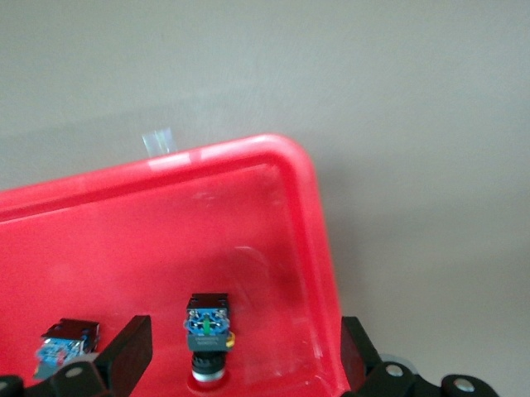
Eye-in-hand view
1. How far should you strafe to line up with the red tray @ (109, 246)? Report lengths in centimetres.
left by 12.2 cm
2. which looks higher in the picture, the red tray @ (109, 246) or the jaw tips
the red tray @ (109, 246)
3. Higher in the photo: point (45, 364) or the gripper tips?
the gripper tips
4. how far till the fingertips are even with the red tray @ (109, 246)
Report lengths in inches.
4.1 in
